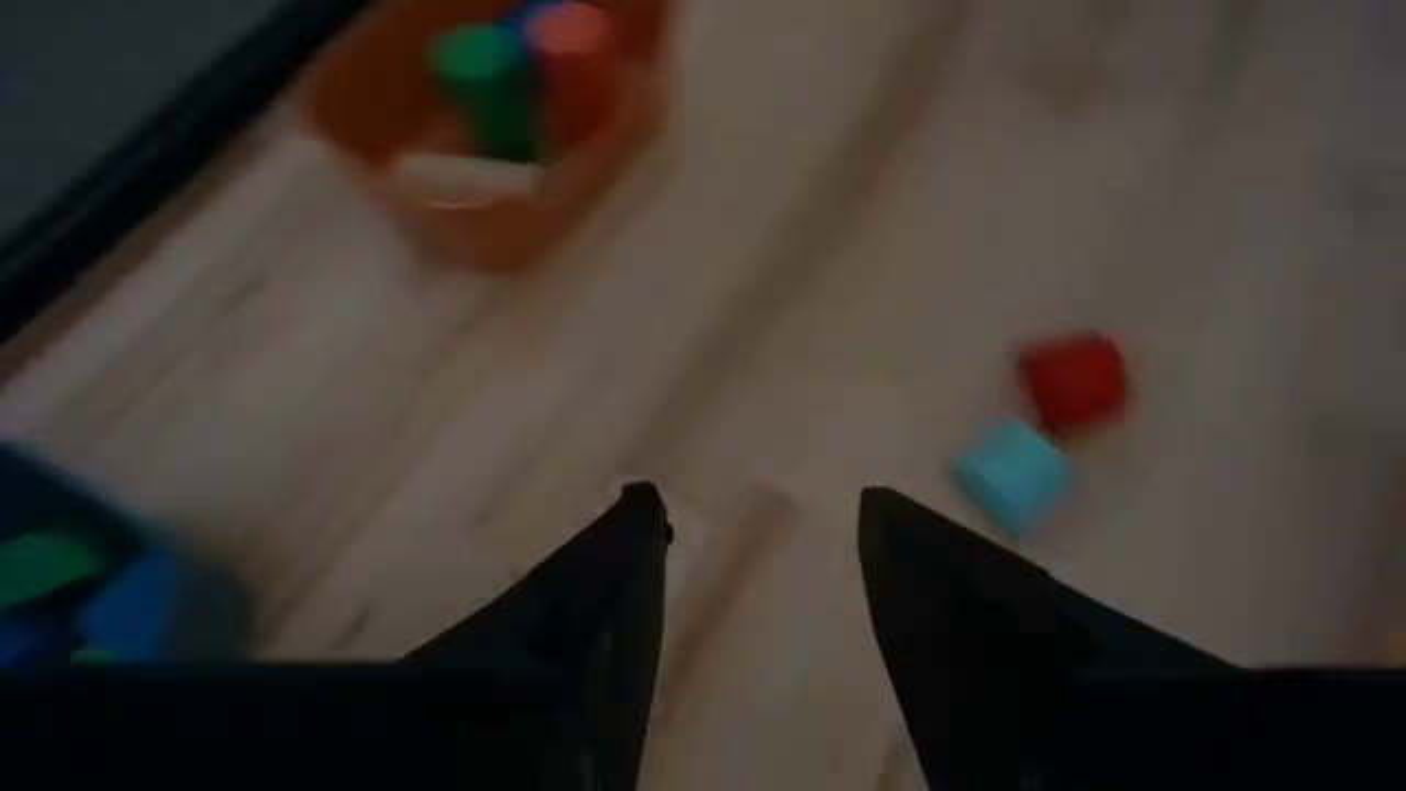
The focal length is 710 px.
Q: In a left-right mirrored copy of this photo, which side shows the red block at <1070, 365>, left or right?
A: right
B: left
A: B
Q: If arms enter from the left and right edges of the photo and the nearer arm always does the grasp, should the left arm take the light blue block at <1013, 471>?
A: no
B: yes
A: A
